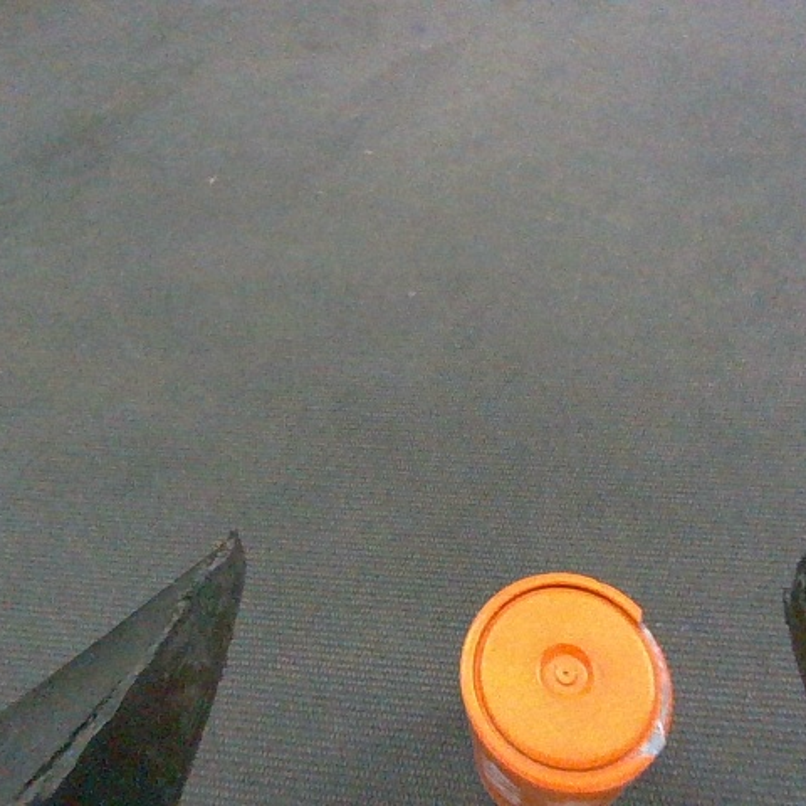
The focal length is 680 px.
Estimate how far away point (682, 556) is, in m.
0.245
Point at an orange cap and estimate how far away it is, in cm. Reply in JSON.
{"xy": [566, 692], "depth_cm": 14.2}
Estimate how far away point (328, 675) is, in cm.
22.6
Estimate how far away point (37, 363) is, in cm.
34.4
